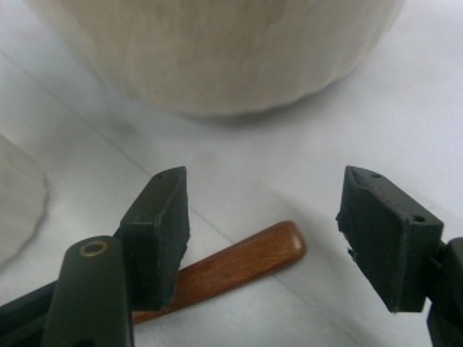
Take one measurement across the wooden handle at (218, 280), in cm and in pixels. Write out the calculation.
Actual span: about 1.4 cm
Edges: (208, 258), (225, 293)
Span in pixels = sqrt((225 - 208)^2 + (293 - 258)^2) = 39 px
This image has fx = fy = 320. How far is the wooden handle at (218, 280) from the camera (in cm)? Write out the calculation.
Distance = focal length * actual span / span in pixels = 320 * 1.4 / 39 = 11.5 cm
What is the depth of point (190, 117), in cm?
15.5
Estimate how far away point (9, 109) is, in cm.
17.2
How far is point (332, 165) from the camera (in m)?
0.14
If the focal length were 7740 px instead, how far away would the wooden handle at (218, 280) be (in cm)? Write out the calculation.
Distance = focal length * actual span / span in pixels = 7740 * 1.4 / 39 = 277.8 cm
